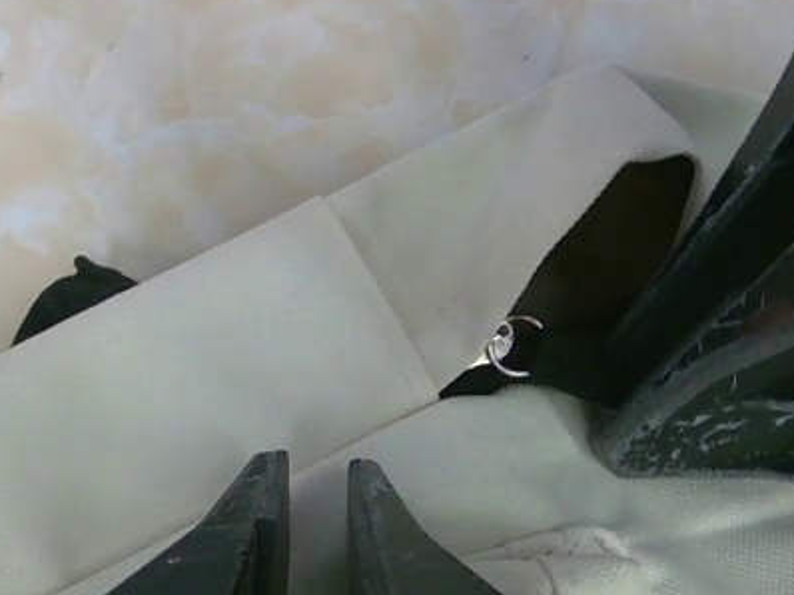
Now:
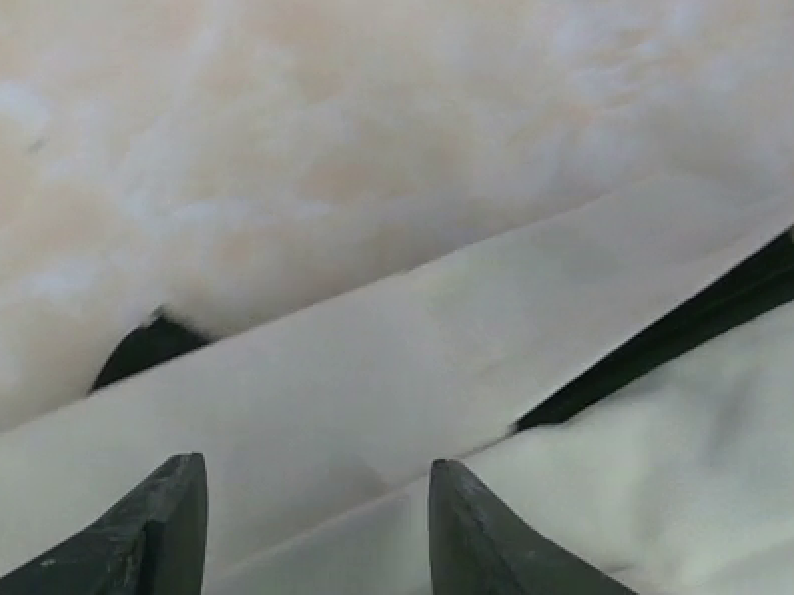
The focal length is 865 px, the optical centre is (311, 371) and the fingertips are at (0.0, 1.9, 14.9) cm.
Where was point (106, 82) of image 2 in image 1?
[67, 4]
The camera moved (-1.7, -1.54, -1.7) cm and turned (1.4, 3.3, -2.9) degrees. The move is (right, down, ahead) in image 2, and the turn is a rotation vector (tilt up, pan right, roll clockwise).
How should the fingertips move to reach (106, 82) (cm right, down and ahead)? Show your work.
In image 1: (67, 4)
Lens distortion: small
With the camera's turn undone = (67, 4) rotated by (-1.4, -3.3, 2.9) degrees = (34, 9)
Disparity in y = 9 - 82 = -73 px
Pixels from centre = 9 - 371 = -362 px
Depth = (focal length * move down - pixels from centre * move ahead) / disparity = (865 * (-1.54) - (-362) * (-1.7)) / (-73) = (-1332.1 - 615.4) / (-73) = -1947.5 / (-73) = 26.7 cm
Right of the camera = (x - centre x) * depth / focal length = (106 - 311) * 26.7 / 865 = -6.3 cm
Down from the camera = (y - centre y) * depth / focal length = (82 - 371) * 26.7 / 865 = -8.9 cm
From the fingertips = (right, down, depth) - fingertips = (-6.3, -8.9, 26.7) - (0.0, 1.9, 14.9) = (-6.3, -10.8, 11.8) cm
Is that point where the fingertips would close? no
